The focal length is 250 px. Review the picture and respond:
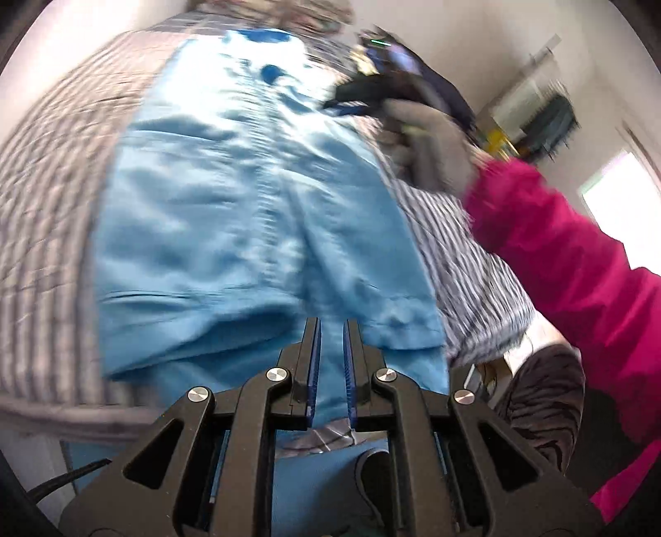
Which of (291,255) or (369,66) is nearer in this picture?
(291,255)

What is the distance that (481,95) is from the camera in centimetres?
178.6

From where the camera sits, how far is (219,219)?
0.633ft

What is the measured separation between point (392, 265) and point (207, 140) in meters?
0.233

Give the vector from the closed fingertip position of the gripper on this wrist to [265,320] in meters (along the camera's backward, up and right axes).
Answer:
(-0.037, -0.006, -0.045)

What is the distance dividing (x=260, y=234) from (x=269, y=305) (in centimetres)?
6.9

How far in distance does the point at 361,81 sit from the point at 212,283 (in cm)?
26.8

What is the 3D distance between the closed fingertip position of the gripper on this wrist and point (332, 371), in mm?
64

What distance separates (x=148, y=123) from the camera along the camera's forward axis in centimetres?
18.7

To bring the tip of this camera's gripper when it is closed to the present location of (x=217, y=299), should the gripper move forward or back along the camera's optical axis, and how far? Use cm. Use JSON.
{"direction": "forward", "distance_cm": 2.6}

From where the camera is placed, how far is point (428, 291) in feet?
0.830

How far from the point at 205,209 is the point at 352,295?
14.5 centimetres

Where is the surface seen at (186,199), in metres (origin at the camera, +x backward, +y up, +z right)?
(-0.186, 0.052, -0.122)

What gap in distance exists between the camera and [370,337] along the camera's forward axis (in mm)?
205

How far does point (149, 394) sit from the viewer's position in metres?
0.110

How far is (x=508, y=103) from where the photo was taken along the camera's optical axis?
148.8 cm

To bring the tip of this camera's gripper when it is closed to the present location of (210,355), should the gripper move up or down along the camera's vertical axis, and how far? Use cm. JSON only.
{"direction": "down", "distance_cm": 2.6}

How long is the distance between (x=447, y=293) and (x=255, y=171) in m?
0.276

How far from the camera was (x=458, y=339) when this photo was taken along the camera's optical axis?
283mm

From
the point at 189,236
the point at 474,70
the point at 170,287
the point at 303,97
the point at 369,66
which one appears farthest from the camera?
the point at 474,70

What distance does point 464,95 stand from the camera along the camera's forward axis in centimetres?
180.0

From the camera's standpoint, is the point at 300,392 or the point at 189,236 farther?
the point at 189,236

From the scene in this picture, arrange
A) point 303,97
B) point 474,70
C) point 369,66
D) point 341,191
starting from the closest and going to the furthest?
point 341,191 < point 303,97 < point 369,66 < point 474,70

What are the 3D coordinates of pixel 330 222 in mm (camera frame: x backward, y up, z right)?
(-251, 39, -1)

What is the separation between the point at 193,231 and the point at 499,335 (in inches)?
17.18

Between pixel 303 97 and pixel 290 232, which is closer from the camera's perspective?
pixel 290 232

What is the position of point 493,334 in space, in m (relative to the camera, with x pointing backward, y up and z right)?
(-0.323, -0.112, 0.250)
